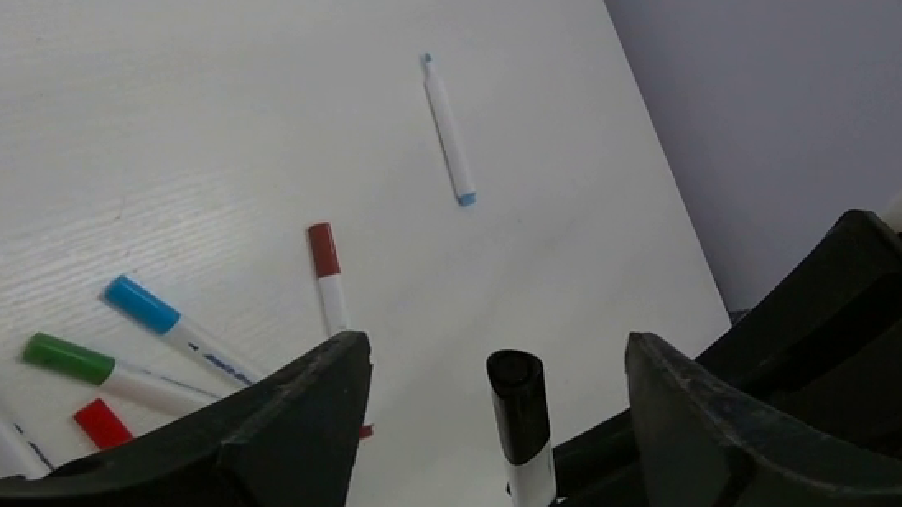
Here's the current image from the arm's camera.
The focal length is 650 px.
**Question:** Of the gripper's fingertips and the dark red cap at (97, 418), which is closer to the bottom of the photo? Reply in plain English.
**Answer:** The dark red cap at (97, 418) is closer to the bottom edge than the gripper's fingertips.

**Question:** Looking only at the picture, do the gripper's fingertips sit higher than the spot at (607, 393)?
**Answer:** Yes.

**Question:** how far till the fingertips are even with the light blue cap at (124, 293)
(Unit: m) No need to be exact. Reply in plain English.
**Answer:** Roughly 0.09 metres ahead of the tips.

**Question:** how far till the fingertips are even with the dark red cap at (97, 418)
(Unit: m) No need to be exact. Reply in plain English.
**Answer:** Roughly 0.04 metres ahead of the tips.

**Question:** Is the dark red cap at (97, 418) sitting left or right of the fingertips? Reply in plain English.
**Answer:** Left.

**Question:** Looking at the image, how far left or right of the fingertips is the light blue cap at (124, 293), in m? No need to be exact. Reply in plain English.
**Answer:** 0.17 metres left, roughly.

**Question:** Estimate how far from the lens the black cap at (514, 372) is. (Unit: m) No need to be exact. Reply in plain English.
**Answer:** Around 0.14 metres.

